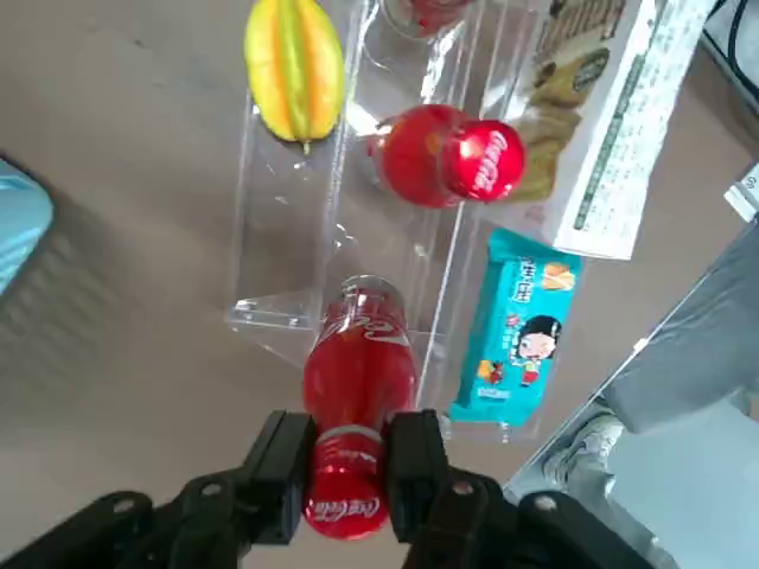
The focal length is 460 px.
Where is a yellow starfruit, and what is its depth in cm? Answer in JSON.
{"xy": [293, 70], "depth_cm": 31.6}
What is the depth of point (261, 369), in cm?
44.5
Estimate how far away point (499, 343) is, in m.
0.26
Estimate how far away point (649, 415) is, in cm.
109.8
